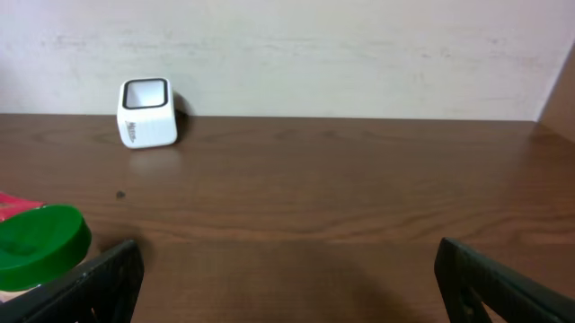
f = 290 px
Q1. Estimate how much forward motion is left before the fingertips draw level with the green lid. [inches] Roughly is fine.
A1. Estimated 4 inches.

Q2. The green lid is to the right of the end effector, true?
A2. Nope

